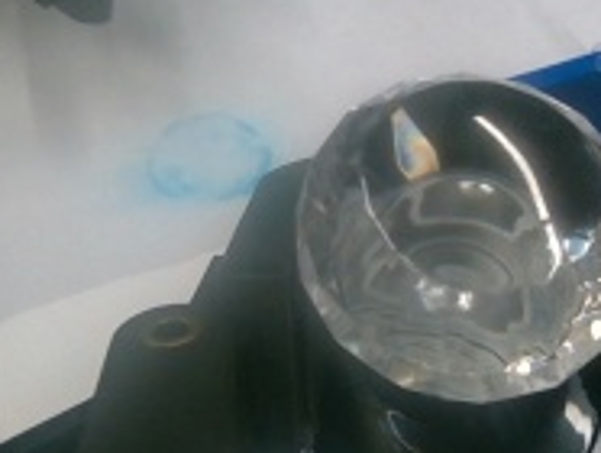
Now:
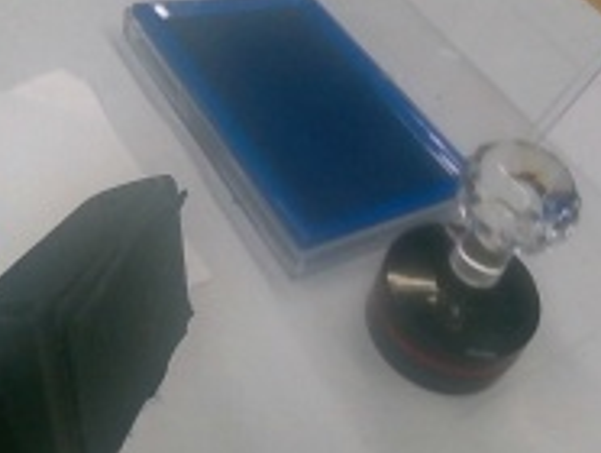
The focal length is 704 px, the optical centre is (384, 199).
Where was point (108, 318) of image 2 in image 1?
on the gripper
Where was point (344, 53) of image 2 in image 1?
out of view
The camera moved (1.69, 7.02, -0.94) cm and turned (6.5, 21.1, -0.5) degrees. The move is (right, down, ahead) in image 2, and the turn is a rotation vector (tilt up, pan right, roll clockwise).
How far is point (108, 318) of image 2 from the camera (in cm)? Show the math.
Match in image 1: it moves with the camera, so can't triangulate
Estimated depth ~ 7.4 cm
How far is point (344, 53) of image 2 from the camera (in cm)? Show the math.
Match in image 1: out of view, so can't triangulate
Estimated depth ~ 30.5 cm
